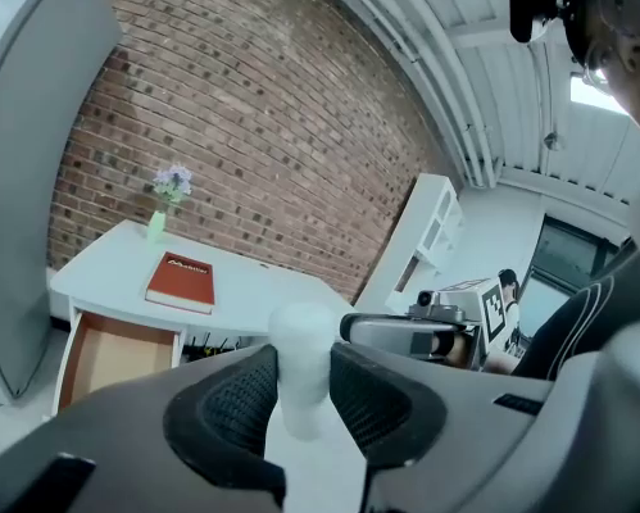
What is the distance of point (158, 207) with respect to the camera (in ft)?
2.456

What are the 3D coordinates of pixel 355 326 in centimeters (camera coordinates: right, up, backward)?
(3.0, -5.8, -15.6)

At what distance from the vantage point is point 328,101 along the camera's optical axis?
1.030m

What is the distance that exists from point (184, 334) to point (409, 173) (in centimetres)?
206.3

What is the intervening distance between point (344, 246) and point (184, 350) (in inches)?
55.19

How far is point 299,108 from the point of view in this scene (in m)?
0.952

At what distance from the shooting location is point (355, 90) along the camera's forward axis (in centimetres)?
109.3

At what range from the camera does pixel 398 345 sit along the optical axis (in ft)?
0.496

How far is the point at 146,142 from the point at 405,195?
202.9 centimetres

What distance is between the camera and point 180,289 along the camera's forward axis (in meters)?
0.432

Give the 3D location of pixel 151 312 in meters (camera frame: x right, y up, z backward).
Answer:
(-0.391, -0.135, -0.352)

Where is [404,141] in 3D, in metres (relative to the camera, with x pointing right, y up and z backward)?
(0.778, 1.024, -1.537)

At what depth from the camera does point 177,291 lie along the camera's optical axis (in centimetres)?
41.6

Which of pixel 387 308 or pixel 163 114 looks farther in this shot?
pixel 387 308

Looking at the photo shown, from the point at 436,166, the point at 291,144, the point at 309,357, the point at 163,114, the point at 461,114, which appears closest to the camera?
the point at 309,357

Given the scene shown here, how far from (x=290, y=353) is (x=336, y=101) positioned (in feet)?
4.690

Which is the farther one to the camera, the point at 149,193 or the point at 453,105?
the point at 453,105

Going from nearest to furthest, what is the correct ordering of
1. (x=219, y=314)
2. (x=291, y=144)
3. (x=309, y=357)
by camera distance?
(x=309, y=357), (x=219, y=314), (x=291, y=144)

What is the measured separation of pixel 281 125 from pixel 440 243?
1.949 meters

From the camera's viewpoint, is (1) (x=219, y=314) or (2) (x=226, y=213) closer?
(1) (x=219, y=314)

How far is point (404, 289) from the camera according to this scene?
2305 millimetres

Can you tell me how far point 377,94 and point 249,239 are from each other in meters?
1.435

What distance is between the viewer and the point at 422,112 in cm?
154.7
